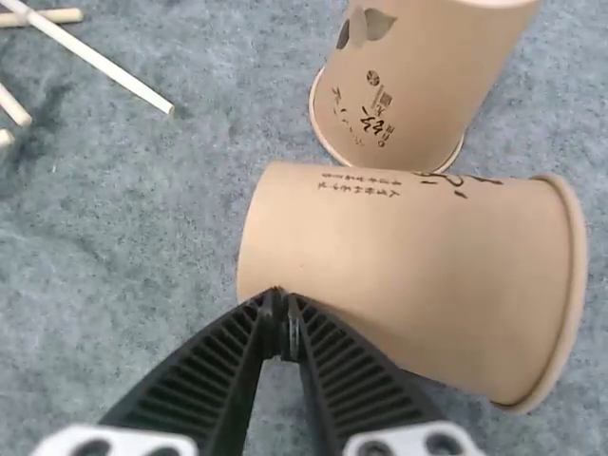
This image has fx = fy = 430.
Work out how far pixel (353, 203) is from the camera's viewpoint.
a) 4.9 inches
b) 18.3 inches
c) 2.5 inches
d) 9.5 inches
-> a)
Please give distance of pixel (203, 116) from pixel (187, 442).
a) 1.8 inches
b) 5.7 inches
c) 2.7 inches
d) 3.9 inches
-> b)
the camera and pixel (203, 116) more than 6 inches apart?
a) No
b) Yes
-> b)
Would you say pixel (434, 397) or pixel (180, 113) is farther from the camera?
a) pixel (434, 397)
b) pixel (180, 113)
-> b)
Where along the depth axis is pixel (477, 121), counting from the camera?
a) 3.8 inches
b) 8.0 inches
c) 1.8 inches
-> b)
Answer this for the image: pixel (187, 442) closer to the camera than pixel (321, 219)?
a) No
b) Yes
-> b)
